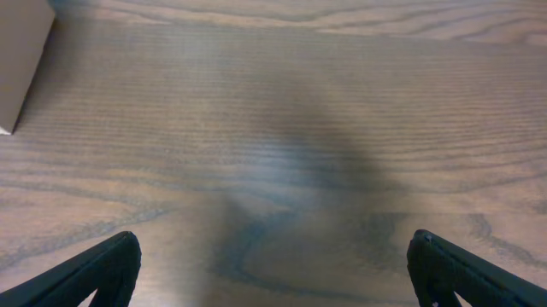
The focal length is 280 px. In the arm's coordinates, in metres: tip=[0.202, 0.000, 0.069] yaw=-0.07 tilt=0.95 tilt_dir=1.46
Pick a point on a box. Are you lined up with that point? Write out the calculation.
Box: pixel (27, 15)
Spot straight below the gripper: (262, 277)
Offset right in the image ≈ -0.197 m
Offset up in the image ≈ 0.187 m
Image right, in the arm's axes = (cos(yaw), sin(yaw)) = (cos(-0.07), sin(-0.07)) = (0.998, -0.070)
Image up, in the arm's axes = (-sin(yaw), cos(yaw)) = (0.070, 0.998)
Move = offset right × image right + offset up × image up = -0.197 × (0.998, -0.070) + 0.187 × (0.070, 0.998) = (-0.184, 0.200) m
New position = tip + move = (0.202, 0.000) + (-0.184, 0.200) = (0.018, 0.200) m
Distance to move = √((-0.184)² + 0.200²) = 0.272 m
Lined up (within 0.02 m)? 0.272 ≥ 0.02, so no
